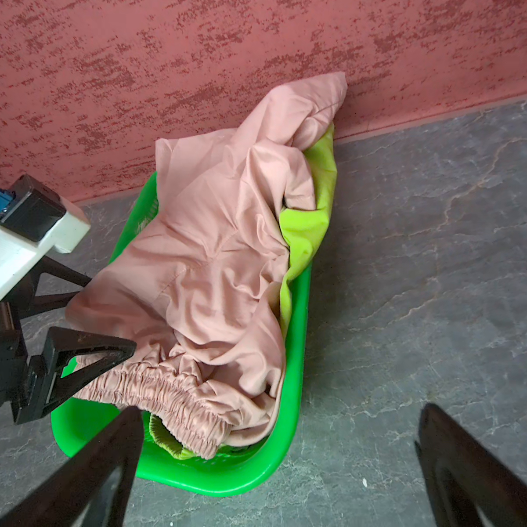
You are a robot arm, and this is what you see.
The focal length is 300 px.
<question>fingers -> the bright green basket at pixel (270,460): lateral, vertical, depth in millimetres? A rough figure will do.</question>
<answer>Left: 2 mm; down: 140 mm; forward: 72 mm.</answer>
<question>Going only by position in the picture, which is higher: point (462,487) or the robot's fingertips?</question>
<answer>The robot's fingertips.</answer>
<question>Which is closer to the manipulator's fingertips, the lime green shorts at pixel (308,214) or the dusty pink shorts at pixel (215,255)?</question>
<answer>The lime green shorts.</answer>
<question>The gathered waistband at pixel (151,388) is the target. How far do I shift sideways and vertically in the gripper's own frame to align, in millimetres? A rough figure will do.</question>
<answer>Left: 112 mm; down: 138 mm.</answer>
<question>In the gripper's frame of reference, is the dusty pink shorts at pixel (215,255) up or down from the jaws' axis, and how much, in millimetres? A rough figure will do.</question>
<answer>Down: 69 mm.</answer>
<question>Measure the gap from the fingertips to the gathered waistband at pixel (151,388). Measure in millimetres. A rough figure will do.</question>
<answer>222 mm.</answer>
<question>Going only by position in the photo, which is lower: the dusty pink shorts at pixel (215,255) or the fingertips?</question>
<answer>The fingertips.</answer>
